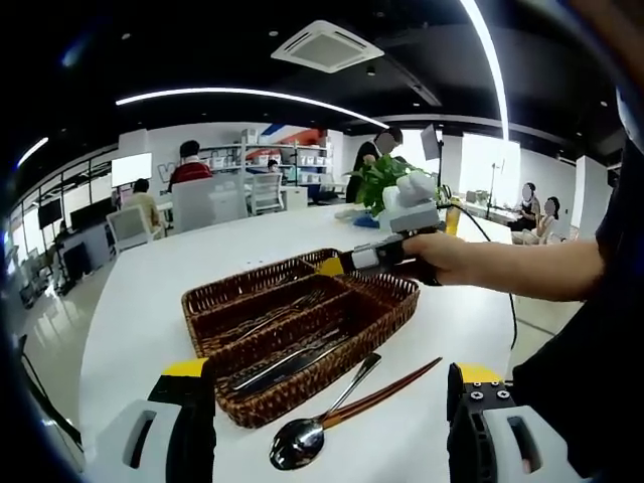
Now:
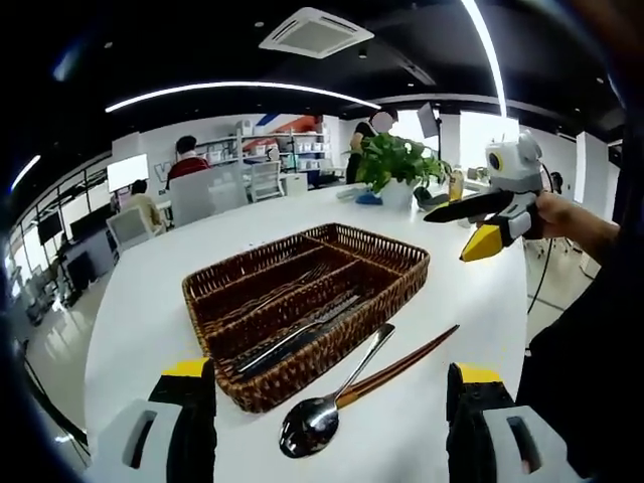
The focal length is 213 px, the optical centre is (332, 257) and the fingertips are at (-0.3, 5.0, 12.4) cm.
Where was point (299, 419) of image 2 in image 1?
[288, 435]
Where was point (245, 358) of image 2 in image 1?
[240, 377]
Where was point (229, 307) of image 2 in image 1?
[227, 326]
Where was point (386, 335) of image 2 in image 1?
[373, 364]
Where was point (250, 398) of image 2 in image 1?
[244, 415]
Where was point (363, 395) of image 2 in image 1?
[347, 419]
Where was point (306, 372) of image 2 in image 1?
[297, 395]
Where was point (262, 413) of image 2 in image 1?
[254, 428]
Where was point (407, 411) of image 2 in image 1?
[390, 432]
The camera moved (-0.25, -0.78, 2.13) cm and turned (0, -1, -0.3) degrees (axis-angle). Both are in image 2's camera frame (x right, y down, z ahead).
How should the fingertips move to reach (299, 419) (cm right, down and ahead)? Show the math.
In image 1: (288, 435)
Lens distortion: too large to triangulate
Depth ≈ 15.2 cm
Right of the camera ≈ -3.1 cm
Down from the camera ≈ 14.7 cm
Offset = (right, down, depth) − fingertips = (-3.1, 14.7, 15.2) − (-0.3, 5.0, 12.4) = (-2.8, 9.7, 2.8) cm
Between the fingers? no
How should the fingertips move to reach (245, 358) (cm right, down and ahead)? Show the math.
In image 1: (240, 377)
Lens distortion: too large to triangulate
Depth ≈ 22.3 cm
Right of the camera ≈ -10.7 cm
Down from the camera ≈ 12.3 cm
Offset = (right, down, depth) − fingertips = (-10.7, 12.3, 22.3) − (-0.3, 5.0, 12.4) = (-10.4, 7.3, 9.9) cm
Between the fingers? no
